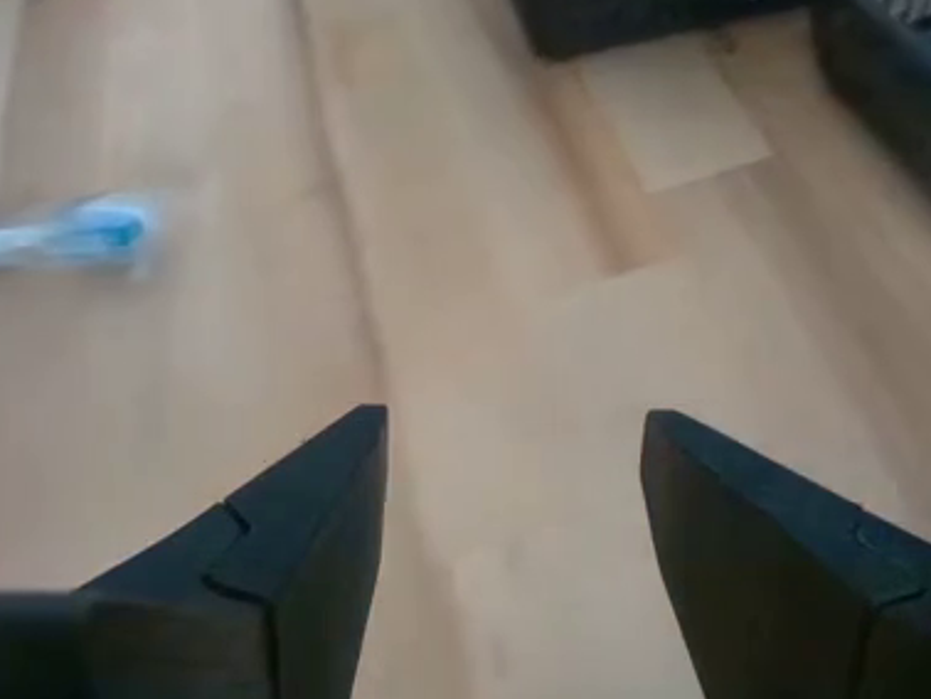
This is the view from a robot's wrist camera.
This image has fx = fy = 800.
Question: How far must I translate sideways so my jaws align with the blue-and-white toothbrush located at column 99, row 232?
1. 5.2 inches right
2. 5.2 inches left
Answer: 2

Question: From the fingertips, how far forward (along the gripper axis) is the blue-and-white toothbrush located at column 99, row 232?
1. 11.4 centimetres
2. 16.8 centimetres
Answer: 2

